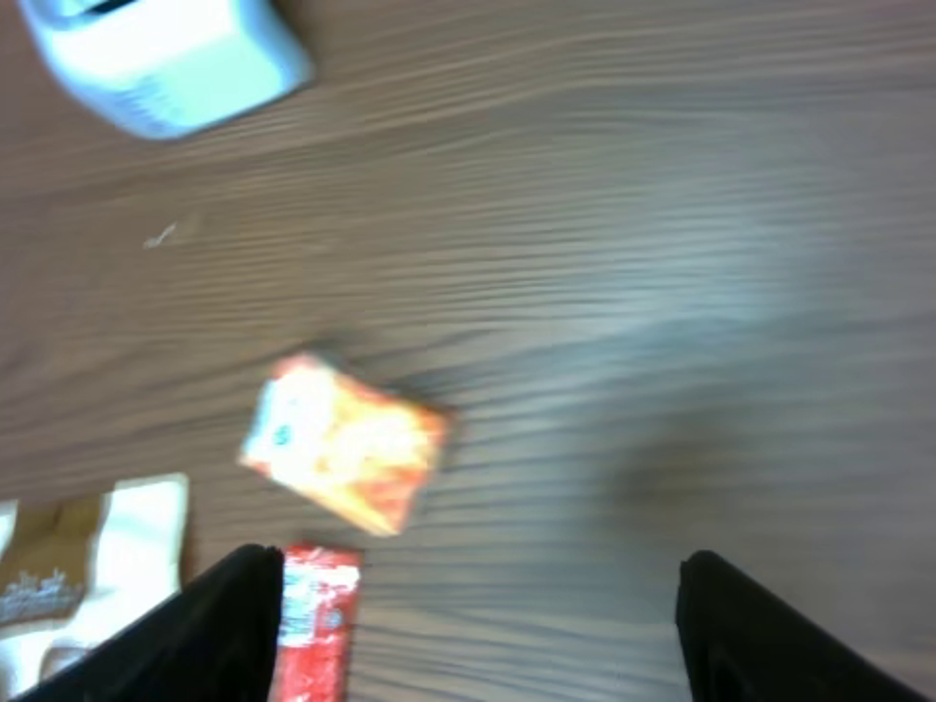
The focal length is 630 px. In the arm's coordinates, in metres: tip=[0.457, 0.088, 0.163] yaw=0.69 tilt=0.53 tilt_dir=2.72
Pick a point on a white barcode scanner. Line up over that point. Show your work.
White barcode scanner: pixel (170, 65)
Spot straight below the gripper: (590, 453)
Error right in the picture ≈ -0.172 m
Error up in the picture ≈ 0.163 m
Picture right, in the arm's axes = (cos(yaw), sin(yaw)) = (cos(0.69), sin(0.69)) = (0.771, 0.637)
Picture up, in the arm's axes = (-sin(yaw), cos(yaw)) = (-0.637, 0.771)
Move = error right × picture right + error up × picture up = -0.172 × (0.771, 0.637) + 0.163 × (-0.637, 0.771) = (-0.236, 0.016) m
New position = tip + move = (0.457, 0.088) + (-0.236, 0.016) = (0.221, 0.104) m
Distance to move = √((-0.236)² + 0.016²) = 0.237 m
Lined up to begin with (within 0.02 m)? 0.237 ≥ 0.02, so no
